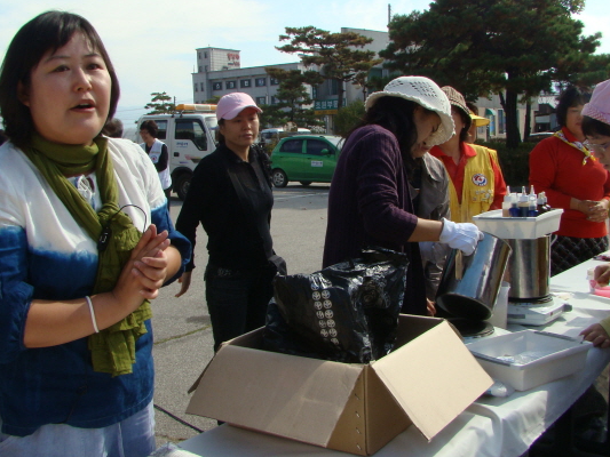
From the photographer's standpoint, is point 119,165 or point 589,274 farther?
point 589,274

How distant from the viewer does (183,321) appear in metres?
4.92

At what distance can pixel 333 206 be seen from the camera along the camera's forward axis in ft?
7.27

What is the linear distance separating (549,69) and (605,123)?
49.4 ft

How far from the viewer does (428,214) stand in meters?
2.82

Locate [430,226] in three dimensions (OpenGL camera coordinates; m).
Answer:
(0.45, 0.01, -2.03)

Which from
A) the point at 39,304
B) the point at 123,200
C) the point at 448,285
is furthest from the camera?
the point at 448,285

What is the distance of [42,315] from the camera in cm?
121

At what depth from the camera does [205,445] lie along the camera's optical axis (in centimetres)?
143

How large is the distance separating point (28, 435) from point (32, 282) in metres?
0.33

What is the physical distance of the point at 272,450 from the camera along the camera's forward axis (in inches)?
54.7

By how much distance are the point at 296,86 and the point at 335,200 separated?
4053 cm

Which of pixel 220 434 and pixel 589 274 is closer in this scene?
pixel 220 434

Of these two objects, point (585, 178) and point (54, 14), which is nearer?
point (54, 14)

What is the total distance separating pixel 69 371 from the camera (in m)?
1.31

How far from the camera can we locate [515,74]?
16.2 meters

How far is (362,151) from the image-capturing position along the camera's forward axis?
6.80 ft

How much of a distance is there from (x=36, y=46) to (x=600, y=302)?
253 centimetres

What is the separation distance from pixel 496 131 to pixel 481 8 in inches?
1217

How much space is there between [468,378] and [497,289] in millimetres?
683

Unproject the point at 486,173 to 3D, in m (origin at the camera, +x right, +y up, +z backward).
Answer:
(1.16, 0.35, -3.62)

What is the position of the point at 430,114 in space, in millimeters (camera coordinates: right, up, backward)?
(506, 457, -2278)

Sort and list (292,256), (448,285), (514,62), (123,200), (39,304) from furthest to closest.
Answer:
(514,62) > (292,256) > (448,285) > (123,200) > (39,304)
